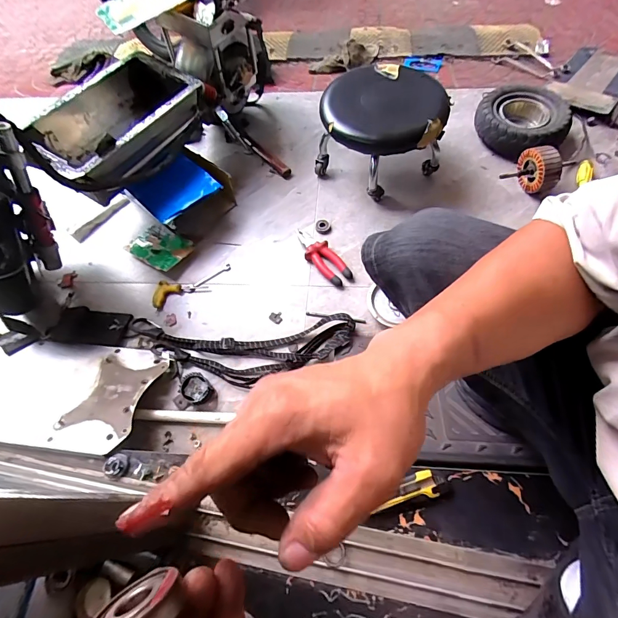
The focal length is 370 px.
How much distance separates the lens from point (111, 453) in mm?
676

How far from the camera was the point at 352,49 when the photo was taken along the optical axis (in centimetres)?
132.9

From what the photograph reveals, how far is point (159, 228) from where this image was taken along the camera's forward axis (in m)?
1.000

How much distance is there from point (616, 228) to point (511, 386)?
203 mm

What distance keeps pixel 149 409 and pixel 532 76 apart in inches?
61.44

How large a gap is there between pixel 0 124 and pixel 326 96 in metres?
0.671

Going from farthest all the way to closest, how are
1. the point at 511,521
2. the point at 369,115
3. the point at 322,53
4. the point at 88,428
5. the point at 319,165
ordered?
the point at 322,53, the point at 319,165, the point at 369,115, the point at 88,428, the point at 511,521

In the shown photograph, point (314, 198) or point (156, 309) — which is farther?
point (314, 198)

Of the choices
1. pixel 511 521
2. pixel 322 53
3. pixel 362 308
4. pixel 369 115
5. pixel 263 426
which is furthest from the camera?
pixel 322 53

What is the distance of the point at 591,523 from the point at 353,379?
347 mm

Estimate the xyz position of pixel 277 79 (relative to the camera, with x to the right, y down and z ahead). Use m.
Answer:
(-0.116, -0.863, 1.338)

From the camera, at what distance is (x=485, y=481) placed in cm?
59.4

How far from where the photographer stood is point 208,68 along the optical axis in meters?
0.984

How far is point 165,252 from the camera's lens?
0.947 metres

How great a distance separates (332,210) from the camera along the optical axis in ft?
3.234

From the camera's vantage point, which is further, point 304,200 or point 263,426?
point 304,200

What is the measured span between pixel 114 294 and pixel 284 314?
1.425 feet

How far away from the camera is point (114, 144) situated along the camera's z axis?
2.698 feet

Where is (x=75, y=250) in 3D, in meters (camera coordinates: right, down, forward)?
(-0.649, -0.166, 1.057)

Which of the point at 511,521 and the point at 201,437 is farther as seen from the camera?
the point at 201,437

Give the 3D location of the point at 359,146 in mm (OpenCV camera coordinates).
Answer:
(121, -393, 855)

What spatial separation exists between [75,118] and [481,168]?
1086 millimetres

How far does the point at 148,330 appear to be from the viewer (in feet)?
2.829
